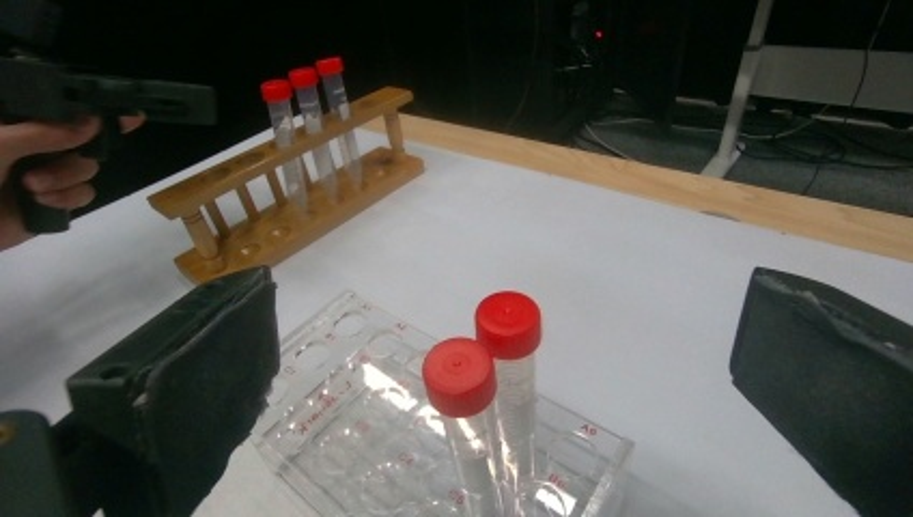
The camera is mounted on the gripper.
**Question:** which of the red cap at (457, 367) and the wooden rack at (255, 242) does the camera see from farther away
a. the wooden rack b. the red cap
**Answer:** a

